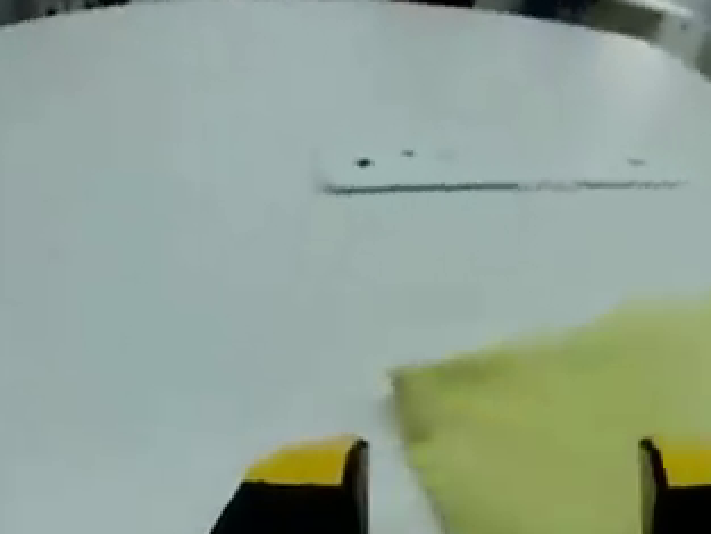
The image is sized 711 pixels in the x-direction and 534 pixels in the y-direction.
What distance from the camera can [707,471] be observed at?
7.1 centimetres

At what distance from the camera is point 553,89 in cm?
46.9

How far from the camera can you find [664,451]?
0.270ft

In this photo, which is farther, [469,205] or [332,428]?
[469,205]

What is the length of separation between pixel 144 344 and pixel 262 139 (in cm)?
18.2

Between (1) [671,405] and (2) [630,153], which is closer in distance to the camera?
(1) [671,405]

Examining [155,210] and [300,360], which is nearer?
[300,360]

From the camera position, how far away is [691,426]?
6.18 inches

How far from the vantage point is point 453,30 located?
61.9 cm

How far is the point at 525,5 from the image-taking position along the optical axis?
187.9 cm

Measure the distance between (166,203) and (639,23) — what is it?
2926 mm

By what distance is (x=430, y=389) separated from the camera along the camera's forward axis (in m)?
0.178

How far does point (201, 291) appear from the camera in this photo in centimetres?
21.8

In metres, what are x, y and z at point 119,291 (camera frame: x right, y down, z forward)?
(-0.116, 0.013, 0.214)

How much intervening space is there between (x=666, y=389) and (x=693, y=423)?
21 mm

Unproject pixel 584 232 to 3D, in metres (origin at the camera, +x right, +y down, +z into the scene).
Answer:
(0.138, -0.020, 0.269)

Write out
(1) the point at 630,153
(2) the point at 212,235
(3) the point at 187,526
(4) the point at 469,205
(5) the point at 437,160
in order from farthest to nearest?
(1) the point at 630,153 → (5) the point at 437,160 → (4) the point at 469,205 → (2) the point at 212,235 → (3) the point at 187,526

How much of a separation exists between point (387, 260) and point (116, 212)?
0.529ft

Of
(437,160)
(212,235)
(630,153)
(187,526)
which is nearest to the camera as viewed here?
(187,526)

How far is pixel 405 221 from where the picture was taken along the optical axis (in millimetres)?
266

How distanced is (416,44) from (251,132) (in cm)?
30.6

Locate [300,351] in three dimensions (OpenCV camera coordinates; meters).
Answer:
(-0.023, 0.034, 0.196)

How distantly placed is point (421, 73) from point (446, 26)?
0.815 feet
